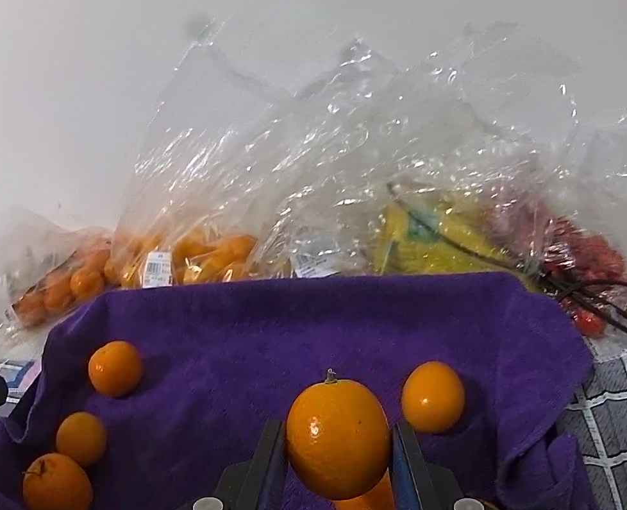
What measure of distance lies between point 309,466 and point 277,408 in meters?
0.124

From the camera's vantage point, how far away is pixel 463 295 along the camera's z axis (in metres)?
0.236

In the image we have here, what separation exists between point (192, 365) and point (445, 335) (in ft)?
0.565

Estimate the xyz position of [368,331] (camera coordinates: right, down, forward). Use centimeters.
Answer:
(3.6, 5.0, 25.4)

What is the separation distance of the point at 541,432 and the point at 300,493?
0.376ft

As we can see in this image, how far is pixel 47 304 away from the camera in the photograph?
376 mm

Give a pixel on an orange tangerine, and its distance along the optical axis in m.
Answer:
(338, 442), 0.095 m

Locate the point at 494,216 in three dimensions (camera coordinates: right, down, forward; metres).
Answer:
(0.120, -0.030, 0.246)

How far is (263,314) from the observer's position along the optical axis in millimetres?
277

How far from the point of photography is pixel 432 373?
0.182m

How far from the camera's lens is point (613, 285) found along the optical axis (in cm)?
22.4

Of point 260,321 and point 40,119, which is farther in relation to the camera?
point 40,119

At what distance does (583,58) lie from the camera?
0.287m

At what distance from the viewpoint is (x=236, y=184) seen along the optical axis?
34.7 cm

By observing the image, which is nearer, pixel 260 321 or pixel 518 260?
pixel 518 260

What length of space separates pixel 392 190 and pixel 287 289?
0.107 metres

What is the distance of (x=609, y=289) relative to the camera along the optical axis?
0.733 feet

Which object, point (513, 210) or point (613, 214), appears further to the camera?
point (613, 214)
